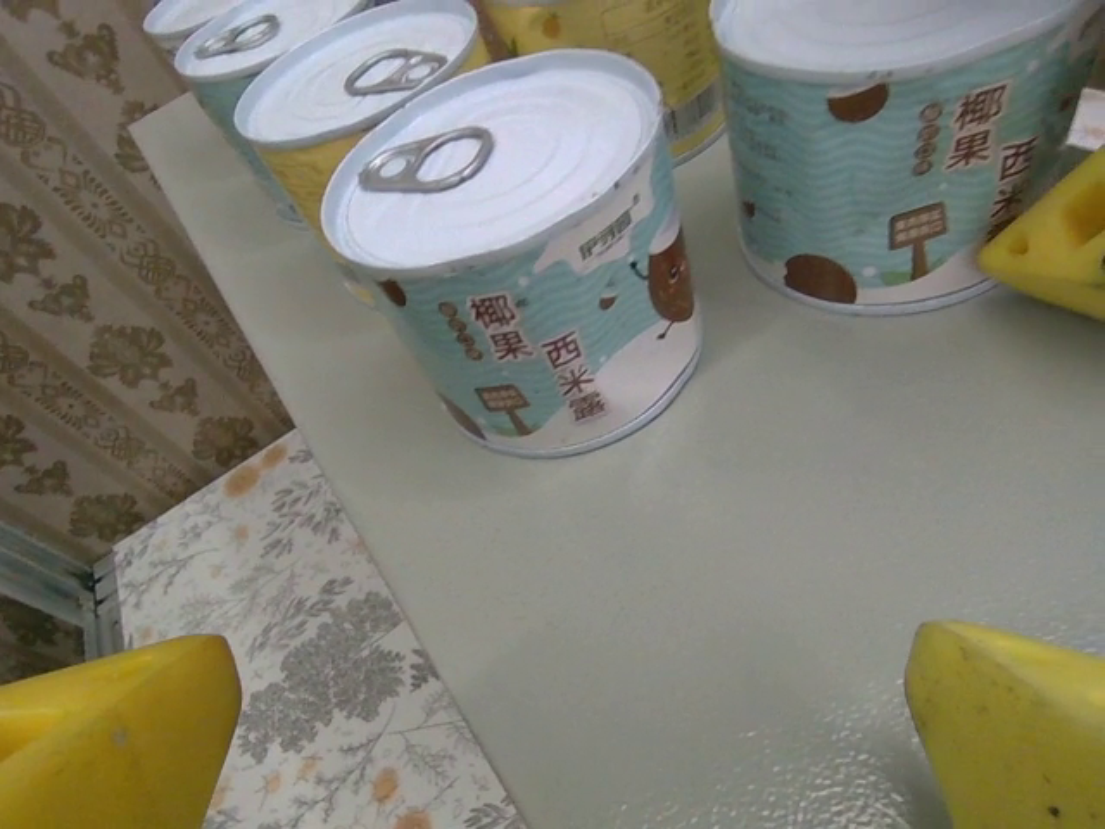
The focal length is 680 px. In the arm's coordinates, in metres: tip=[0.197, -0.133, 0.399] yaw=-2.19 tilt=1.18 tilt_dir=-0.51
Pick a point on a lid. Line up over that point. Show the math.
Lid: pixel (508, 151)
Spot straight below the gripper: (625, 734)
Error right in the image ~ -0.005 m
Error up in the image ~ 0.098 m
Image right, in the arm's axes = (cos(yaw), sin(yaw)) = (cos(-2.19), sin(-2.19)) = (-0.580, -0.814)
Image up, in the arm's axes = (-sin(yaw), cos(yaw)) = (0.814, -0.580)
Move = error right * image right + error up * image up = -0.005 * (-0.580, -0.814) + 0.098 * (0.814, -0.580) = (0.083, -0.053) m
Goal = tip + move = (0.197, -0.133) + (0.083, -0.053) = (0.280, -0.186) m
Length of the move = sqrt(0.083**2 + (-0.053)**2) = 0.098 m
Lined up before moving (within 0.02 m)? 0.098 >= 0.02, so no
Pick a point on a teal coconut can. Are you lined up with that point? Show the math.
Teal coconut can: pixel (900, 128)
Spot straight below the gripper: (625, 734)
Error right in the image ~ 0.071 m
Error up in the image ~ 0.089 m
Image right, in the arm's axes = (cos(yaw), sin(yaw)) = (cos(-2.19), sin(-2.19)) = (-0.580, -0.814)
Image up, in the arm's axes = (-sin(yaw), cos(yaw)) = (0.814, -0.580)
Move = error right * image right + error up * image up = 0.071 * (-0.580, -0.814) + 0.089 * (0.814, -0.580) = (0.031, -0.109) m
Goal = tip + move = (0.197, -0.133) + (0.031, -0.109) = (0.228, -0.242) m
Length of the move = sqrt(0.031**2 + (-0.109)**2) = 0.113 m
Lined up (within 0.02 m)? 0.113 >= 0.02, so no
